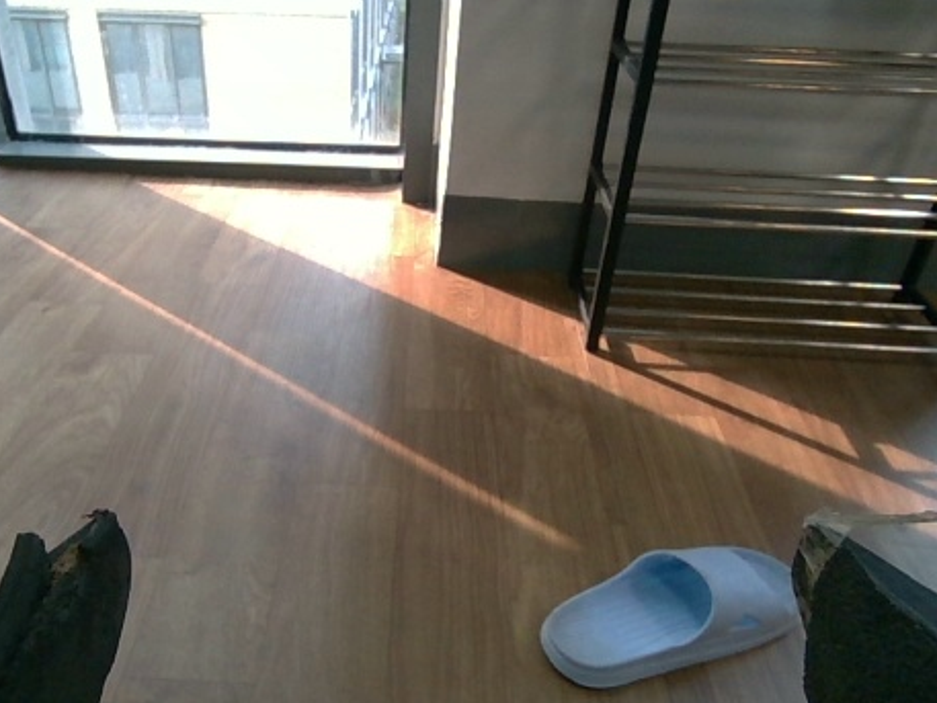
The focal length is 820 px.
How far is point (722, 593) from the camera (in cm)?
67.1
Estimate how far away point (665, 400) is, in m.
0.960
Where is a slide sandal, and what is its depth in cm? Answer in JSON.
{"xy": [679, 609], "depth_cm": 67.6}
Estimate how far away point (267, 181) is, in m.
1.528
